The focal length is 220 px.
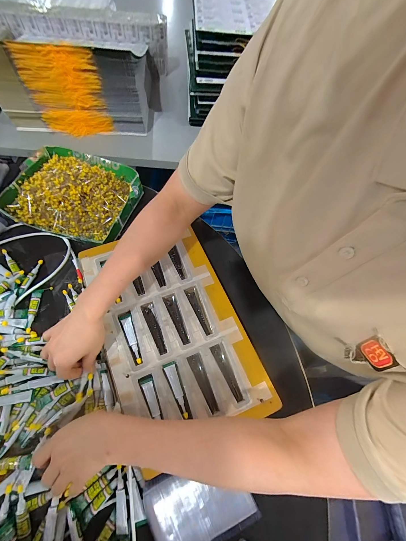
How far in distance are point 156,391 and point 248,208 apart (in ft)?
0.973

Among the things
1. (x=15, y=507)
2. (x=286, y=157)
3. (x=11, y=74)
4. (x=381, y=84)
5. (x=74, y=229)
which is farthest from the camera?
(x=11, y=74)

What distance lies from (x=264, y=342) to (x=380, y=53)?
0.366 metres

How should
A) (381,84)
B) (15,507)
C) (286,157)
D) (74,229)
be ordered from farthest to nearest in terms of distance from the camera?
(74,229)
(15,507)
(286,157)
(381,84)

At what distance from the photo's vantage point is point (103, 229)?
0.483 meters

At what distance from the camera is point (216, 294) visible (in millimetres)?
413

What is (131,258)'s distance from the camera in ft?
1.050

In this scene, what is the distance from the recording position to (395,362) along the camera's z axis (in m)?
0.188

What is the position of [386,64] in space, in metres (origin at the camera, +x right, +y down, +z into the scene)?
(0.110, -0.123, 0.158)

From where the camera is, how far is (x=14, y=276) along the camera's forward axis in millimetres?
408

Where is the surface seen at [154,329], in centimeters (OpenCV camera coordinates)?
(-8.6, 10.7, 37.7)

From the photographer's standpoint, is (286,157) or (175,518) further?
(175,518)

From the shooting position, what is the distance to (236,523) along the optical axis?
0.277 m

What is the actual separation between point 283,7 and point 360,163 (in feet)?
0.422

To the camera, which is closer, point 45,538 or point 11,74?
point 45,538

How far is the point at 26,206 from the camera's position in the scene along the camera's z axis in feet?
1.549

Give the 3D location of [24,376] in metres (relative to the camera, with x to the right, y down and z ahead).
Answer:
(-0.286, 0.173, 0.327)

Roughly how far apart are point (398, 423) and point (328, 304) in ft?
0.333

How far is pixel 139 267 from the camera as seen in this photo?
1.103ft

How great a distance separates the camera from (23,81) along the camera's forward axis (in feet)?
1.773

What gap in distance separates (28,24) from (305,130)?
946mm

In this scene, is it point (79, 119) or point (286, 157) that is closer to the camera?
point (286, 157)

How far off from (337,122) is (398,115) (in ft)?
0.126
